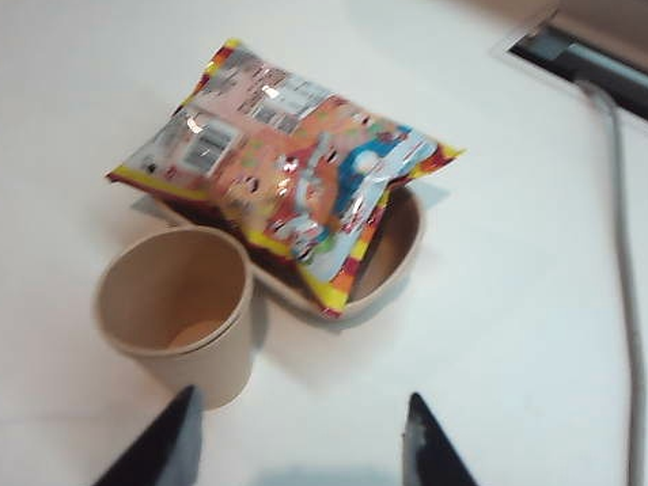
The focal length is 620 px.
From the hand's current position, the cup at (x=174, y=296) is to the left.
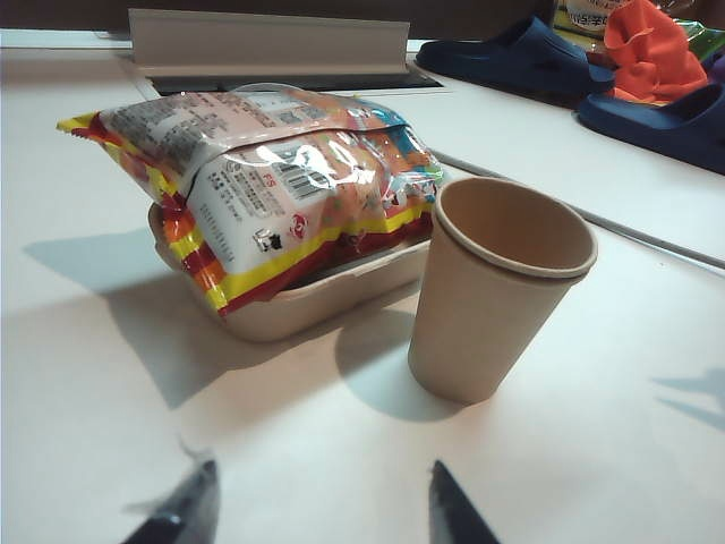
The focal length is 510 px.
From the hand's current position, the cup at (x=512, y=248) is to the right.
